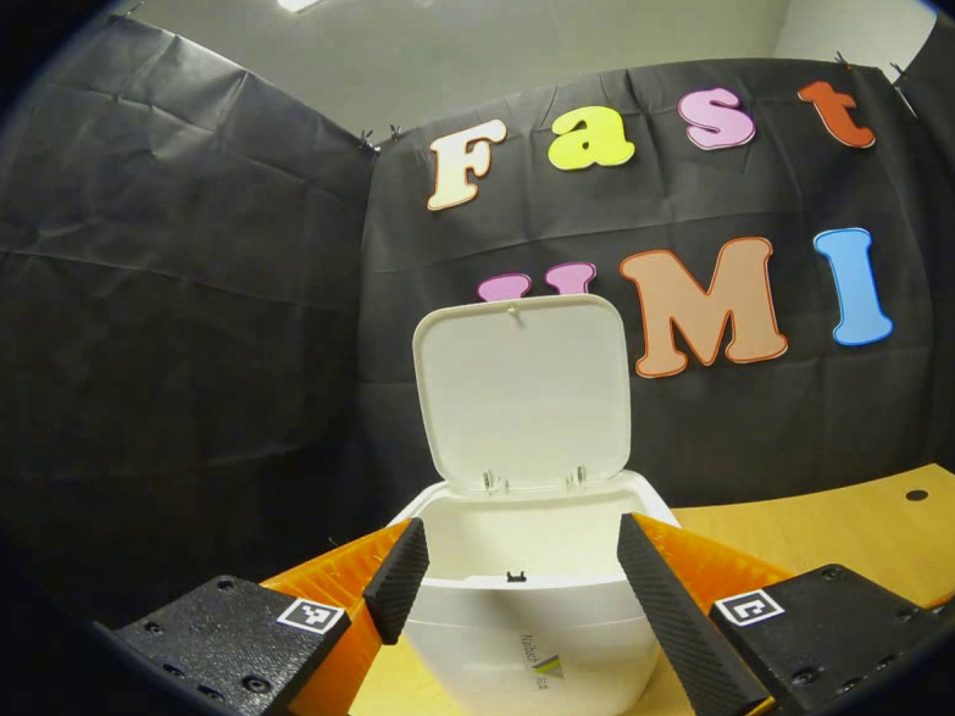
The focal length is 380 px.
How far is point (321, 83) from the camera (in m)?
1.48
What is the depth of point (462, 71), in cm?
145.0
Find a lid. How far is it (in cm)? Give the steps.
Position in the image: (522, 359)
Endpoints: (421, 408), (628, 386)
Apparent size = sqrt((628 - 421)**2 + (408 - 386)**2) = 208 px
Actual size ~ 19.4 cm
Depth = focal length * actual size / apparent size = 380 * 19.4 / 208 = 35.4 cm
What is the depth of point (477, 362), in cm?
34.4
